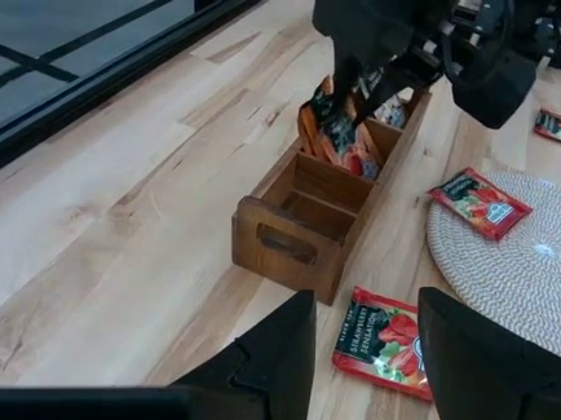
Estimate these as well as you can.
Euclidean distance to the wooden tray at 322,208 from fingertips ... 23 cm.
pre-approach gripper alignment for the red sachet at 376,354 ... 2 cm to the right, 10 cm down.
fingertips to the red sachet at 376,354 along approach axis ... 13 cm.
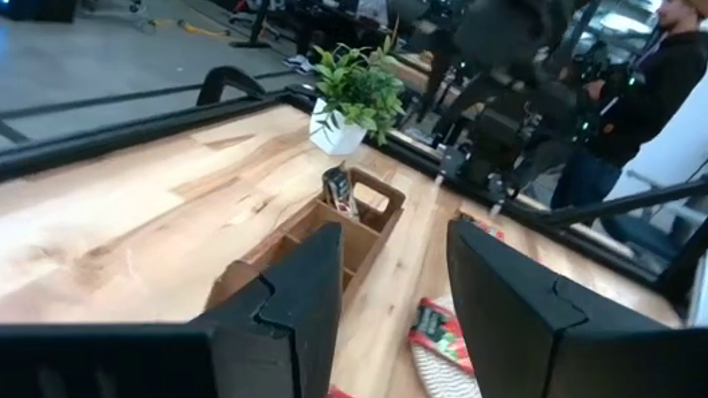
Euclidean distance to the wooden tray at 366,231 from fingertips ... 29 cm.
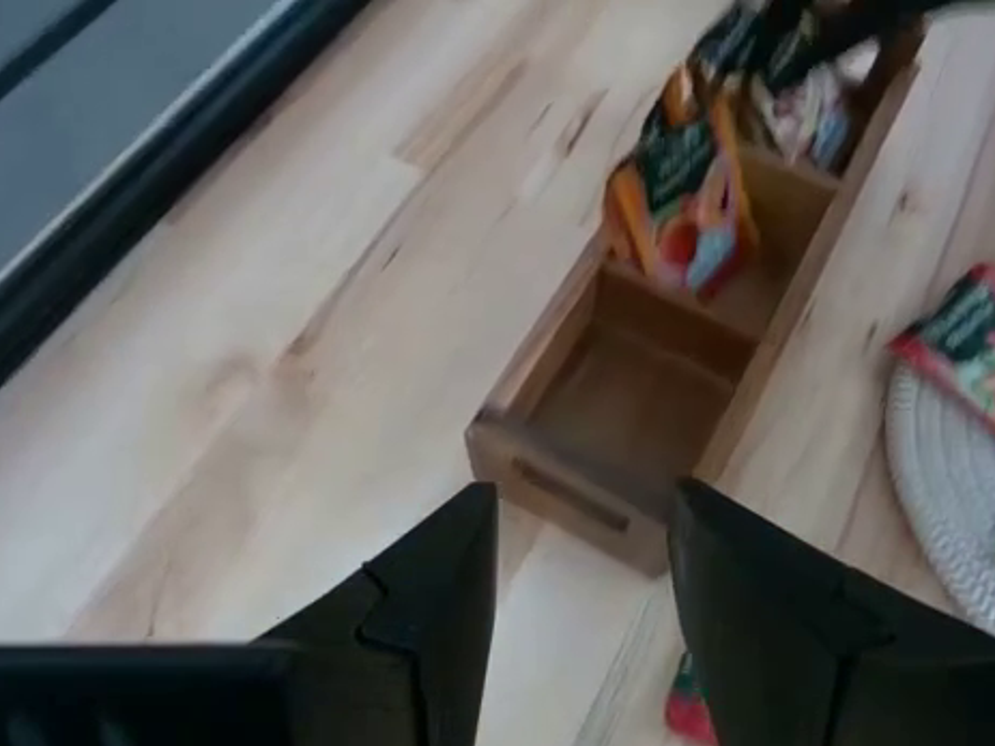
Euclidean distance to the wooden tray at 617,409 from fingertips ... 17 cm.
